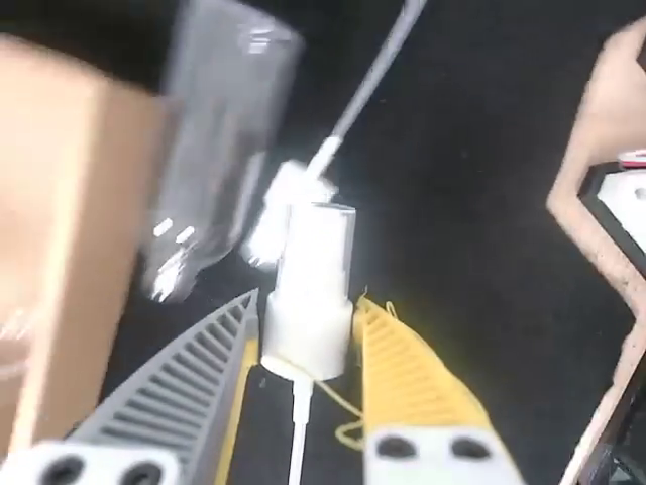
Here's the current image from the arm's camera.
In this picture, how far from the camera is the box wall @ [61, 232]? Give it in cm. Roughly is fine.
15 cm
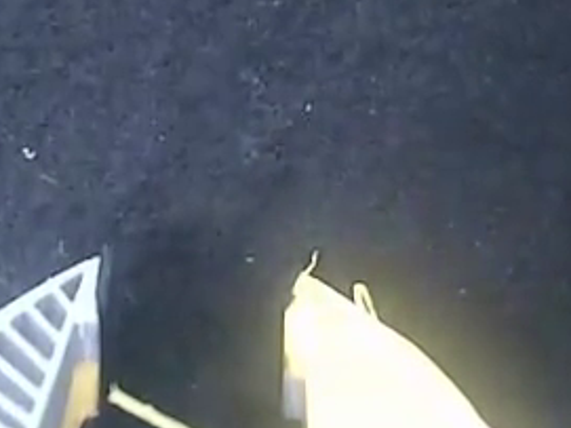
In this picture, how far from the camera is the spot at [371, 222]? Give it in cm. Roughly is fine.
14 cm
